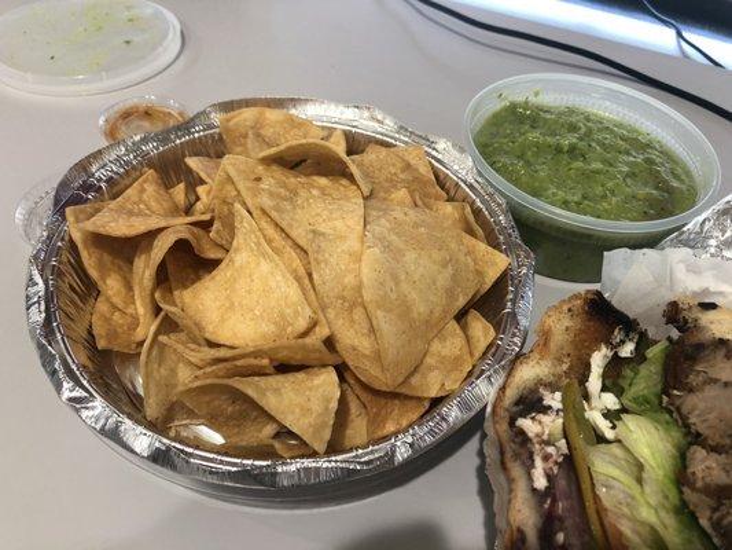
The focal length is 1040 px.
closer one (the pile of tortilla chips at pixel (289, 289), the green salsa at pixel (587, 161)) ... The pile of tortilla chips.
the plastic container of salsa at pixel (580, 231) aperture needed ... 11.8 cm.
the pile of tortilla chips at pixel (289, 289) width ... 15.2 cm.
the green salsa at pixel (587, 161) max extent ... 10.4 cm.
